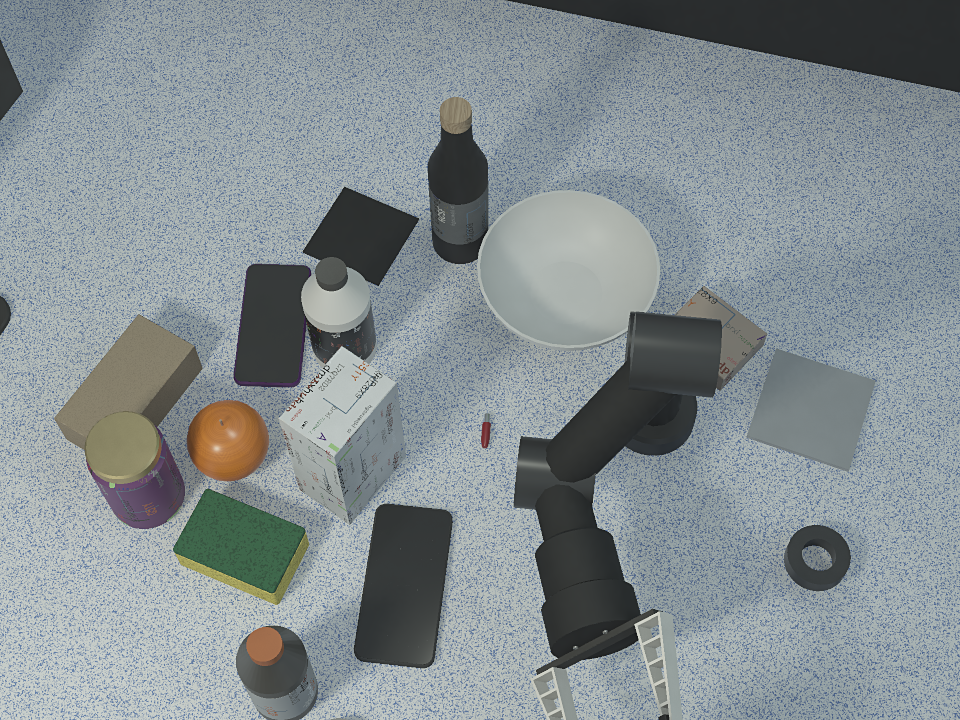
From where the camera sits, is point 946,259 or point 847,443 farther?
point 946,259

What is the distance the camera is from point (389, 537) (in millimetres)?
1492

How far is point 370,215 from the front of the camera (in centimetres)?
166.5

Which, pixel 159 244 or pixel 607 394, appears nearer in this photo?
pixel 607 394

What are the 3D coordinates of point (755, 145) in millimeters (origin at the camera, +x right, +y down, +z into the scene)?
(303, -236, 1707)

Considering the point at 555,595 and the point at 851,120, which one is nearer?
the point at 555,595

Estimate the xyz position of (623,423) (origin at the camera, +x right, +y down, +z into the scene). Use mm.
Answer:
(123, 54, 1325)

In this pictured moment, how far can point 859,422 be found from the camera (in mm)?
1546

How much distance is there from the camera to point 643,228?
5.226 feet

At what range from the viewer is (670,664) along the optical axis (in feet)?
4.177

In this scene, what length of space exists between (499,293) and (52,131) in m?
0.542

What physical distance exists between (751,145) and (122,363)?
716mm

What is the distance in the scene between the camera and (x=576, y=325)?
5.250 ft

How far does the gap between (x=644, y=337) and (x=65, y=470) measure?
0.620 metres

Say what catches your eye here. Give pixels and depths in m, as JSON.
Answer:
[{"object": "phone", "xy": [271, 326], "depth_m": 1.598}, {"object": "bottle", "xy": [338, 312], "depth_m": 1.481}]

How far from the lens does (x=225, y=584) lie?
148.0 centimetres

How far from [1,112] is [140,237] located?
0.190 meters

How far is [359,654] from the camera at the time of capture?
1.439 metres
